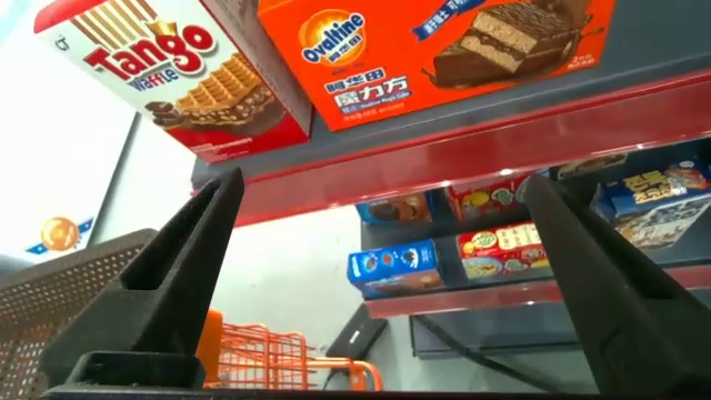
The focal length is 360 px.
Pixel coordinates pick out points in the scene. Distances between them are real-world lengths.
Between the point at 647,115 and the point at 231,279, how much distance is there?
1.240m

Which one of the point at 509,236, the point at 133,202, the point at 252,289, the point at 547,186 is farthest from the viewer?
the point at 133,202

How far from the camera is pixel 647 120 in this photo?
214 mm

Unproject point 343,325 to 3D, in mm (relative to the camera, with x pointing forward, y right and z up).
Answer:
(1044, -32, -342)

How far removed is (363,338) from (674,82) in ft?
2.814

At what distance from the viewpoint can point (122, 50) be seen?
190 millimetres

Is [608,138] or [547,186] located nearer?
[547,186]

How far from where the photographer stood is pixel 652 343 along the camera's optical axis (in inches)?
2.86

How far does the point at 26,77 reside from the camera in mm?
1443

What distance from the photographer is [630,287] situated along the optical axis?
8.2 cm

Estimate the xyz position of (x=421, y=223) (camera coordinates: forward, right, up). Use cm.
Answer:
(58.7, 10.7, -3.0)

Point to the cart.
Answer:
[278, 356]

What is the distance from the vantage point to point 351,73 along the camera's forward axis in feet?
0.698

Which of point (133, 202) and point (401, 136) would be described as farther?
point (133, 202)

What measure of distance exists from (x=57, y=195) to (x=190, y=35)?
69.19 inches

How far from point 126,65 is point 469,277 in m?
0.481

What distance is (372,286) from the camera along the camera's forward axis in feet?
1.735

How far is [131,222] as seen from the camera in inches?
61.95
